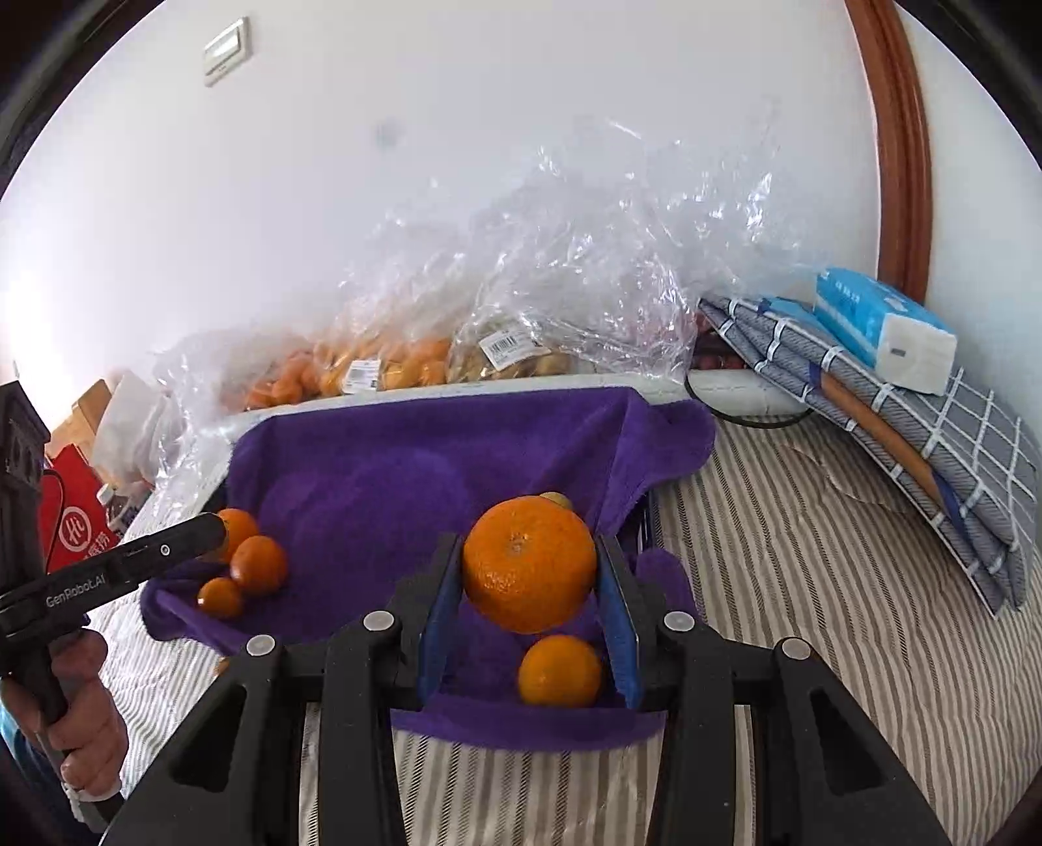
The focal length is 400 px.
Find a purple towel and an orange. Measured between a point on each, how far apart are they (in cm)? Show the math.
Purple towel: pixel (356, 492), depth: about 27.4 cm
Orange: pixel (529, 556), depth: about 10.2 cm
Gap in the image plane: about 12.7 cm
Depth gap = 27.4 - 10.2 = 17.2 cm
Straight-line distance = sqrt(gap in the image plane^2 + depth gap^2) = sqrt(12.7^2 + 17.2^2) = 21.4 cm
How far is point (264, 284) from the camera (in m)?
0.425
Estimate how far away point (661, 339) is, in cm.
26.0
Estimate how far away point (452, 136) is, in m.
0.322
